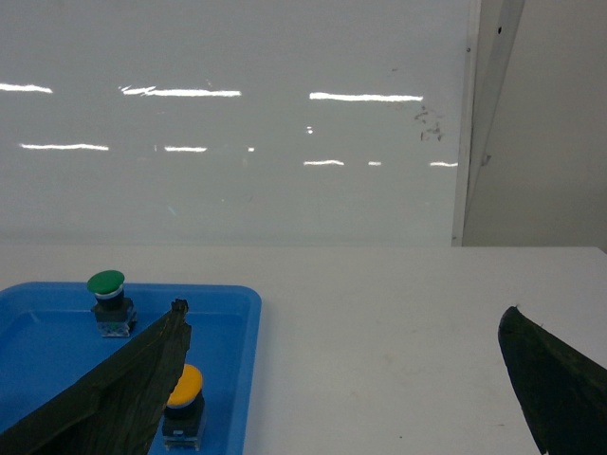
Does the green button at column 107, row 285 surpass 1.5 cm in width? yes
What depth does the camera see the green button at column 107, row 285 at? 41.2 cm
